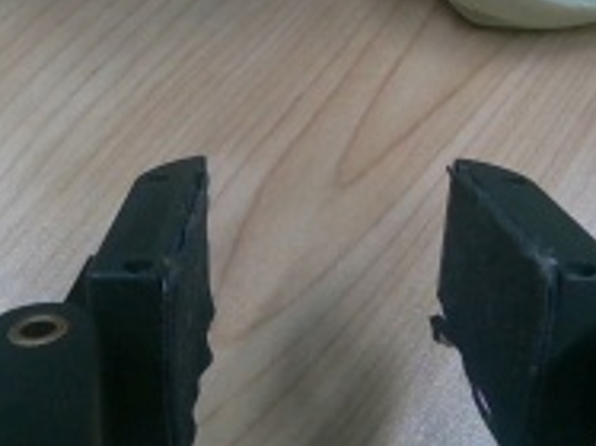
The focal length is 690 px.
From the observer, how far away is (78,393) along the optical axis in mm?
61

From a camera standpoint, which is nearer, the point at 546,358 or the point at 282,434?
the point at 546,358

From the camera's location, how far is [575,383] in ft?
0.25

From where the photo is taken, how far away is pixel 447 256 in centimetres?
10.1

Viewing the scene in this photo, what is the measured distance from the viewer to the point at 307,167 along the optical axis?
139mm

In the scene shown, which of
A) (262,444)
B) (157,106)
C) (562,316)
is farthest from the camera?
(157,106)

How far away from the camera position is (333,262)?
13.1 centimetres

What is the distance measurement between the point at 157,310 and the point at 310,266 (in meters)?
0.06

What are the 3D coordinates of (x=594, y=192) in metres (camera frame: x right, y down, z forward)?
(0.059, -0.006, 0.141)

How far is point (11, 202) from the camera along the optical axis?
132 millimetres

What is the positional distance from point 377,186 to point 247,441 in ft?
0.18

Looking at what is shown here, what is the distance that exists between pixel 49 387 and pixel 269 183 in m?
0.08

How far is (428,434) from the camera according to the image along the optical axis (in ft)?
0.39

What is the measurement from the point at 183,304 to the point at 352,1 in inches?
4.04

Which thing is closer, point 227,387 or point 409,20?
point 227,387

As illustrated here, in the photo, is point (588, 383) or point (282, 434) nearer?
point (588, 383)

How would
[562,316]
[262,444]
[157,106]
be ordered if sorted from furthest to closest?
1. [157,106]
2. [262,444]
3. [562,316]

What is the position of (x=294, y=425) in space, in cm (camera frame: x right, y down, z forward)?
(-0.1, 3.4, 11.7)

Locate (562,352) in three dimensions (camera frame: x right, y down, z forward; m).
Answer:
(0.028, 0.014, 0.075)

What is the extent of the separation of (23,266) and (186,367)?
58 mm

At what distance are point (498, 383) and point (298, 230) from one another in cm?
5.6

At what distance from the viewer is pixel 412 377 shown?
122mm

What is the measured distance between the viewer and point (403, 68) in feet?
0.50
